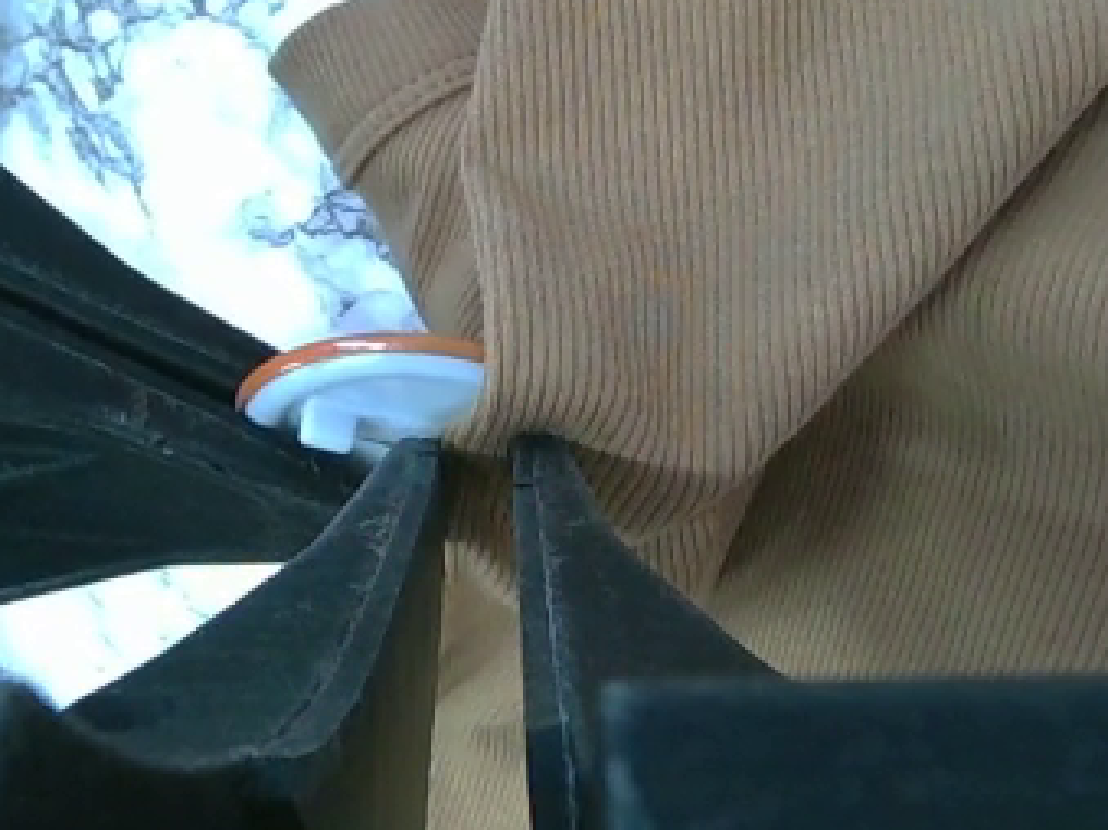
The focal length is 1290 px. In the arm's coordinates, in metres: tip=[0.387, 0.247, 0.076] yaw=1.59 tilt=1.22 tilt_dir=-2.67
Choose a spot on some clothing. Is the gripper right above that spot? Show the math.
Clothing: at (985, 142)
Spot straight below the gripper: (504, 467)
Gap right in the picture ~ 0.046 m
Gap up in the picture ~ 0.034 m
Picture right, in the arm's axes = (cos(yaw), sin(yaw)) = (cos(1.59), sin(1.59)) = (-0.019, 1.000)
Picture up, in the arm's axes = (-sin(yaw), cos(yaw)) = (-1.000, -0.019)
Move = gap right * picture right + gap up * picture up = 0.046 * (-0.019, 1.000) + 0.034 * (-1.000, -0.019) = (-0.035, 0.045) m
Goal = tip + move = (0.387, 0.247) + (-0.035, 0.045) = (0.352, 0.292) m
Length of the move = sqrt((-0.035)**2 + 0.045**2) = 0.057 m
Lined up (within 0.02 m)? 0.057 >= 0.02, so no
